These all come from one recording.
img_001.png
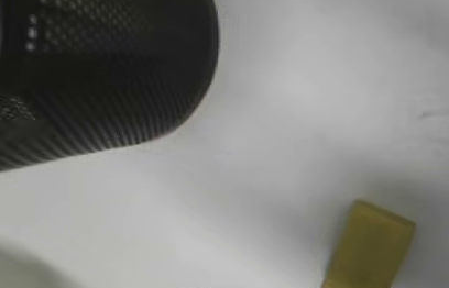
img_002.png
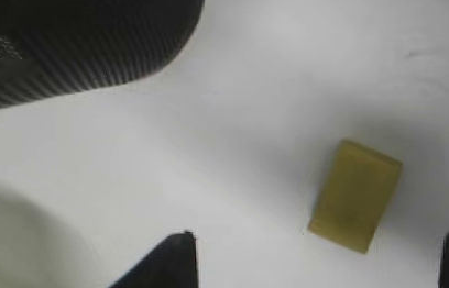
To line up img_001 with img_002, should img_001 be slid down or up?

up

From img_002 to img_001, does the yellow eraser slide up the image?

no

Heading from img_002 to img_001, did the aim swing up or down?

up

